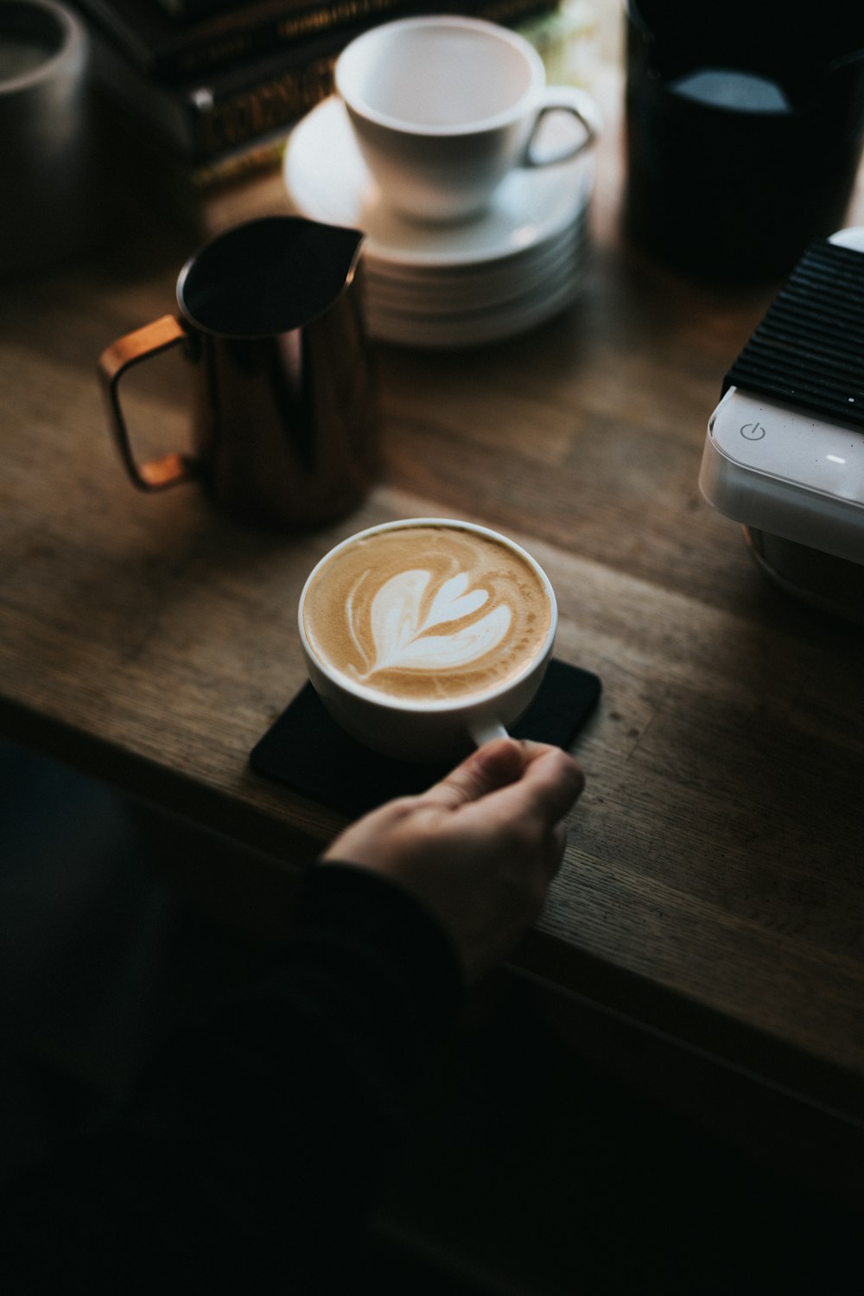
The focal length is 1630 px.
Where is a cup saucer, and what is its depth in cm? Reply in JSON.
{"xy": [409, 241], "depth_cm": 74.0}
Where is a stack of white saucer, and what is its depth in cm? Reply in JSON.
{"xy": [449, 257], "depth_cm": 72.6}
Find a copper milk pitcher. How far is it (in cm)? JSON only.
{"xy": [267, 373], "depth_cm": 63.4}
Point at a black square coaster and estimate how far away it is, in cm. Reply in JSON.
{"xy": [386, 778], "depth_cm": 60.7}
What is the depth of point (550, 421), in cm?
73.7
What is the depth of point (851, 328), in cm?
61.6
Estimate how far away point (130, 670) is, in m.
0.65
